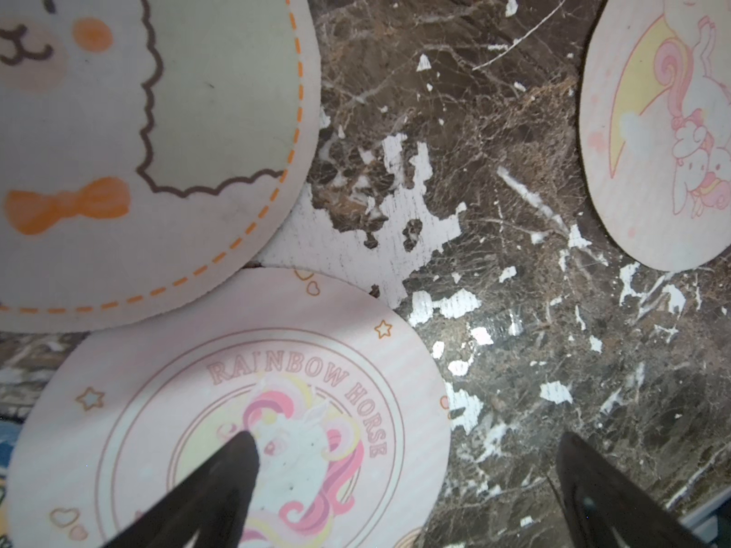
find the forward offset of the unicorn coaster seen at x=166, y=380 from the fingertips along the gripper's axis
Reply in plain English.
Still 3.1 cm.
What lateral offset do the fingertips have to make up to be aligned with the unicorn coaster seen at x=166, y=380? Reply in plain English.
About 9.8 cm left.
